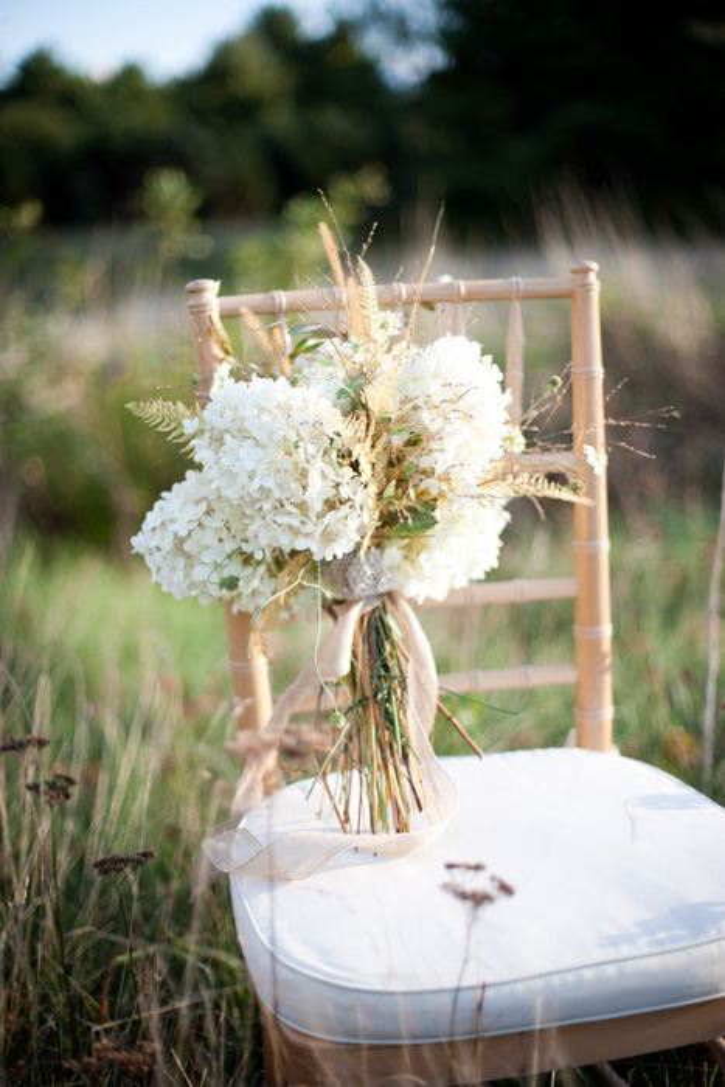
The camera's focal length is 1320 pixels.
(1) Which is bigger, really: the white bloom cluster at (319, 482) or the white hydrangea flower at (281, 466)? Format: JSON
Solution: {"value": "white bloom cluster"}
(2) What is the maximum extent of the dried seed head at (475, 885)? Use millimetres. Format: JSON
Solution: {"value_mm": 54}
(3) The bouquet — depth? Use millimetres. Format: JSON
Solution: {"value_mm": 1024}
